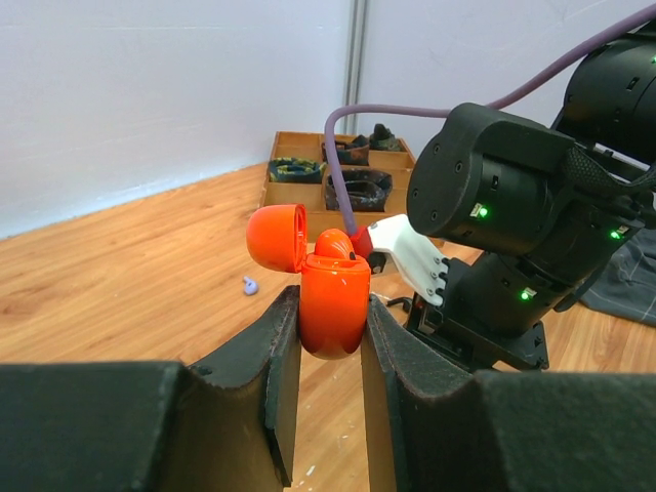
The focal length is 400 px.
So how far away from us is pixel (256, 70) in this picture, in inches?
In this image, the depth of pixel (256, 70) is roughly 29.1 inches.

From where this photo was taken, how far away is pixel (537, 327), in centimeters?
Measured from the camera, pixel (537, 327) is 28.5 centimeters away.

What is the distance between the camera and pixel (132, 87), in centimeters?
The camera is separated from pixel (132, 87) by 58.9 centimeters.

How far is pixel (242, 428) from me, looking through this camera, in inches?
From where the picture was taken, pixel (242, 428) is about 2.5 inches away.

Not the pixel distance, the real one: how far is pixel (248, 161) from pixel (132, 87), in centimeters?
The actual distance between pixel (248, 161) and pixel (132, 87) is close to 26.2 centimeters.

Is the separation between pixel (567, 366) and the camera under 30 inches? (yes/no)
Yes.

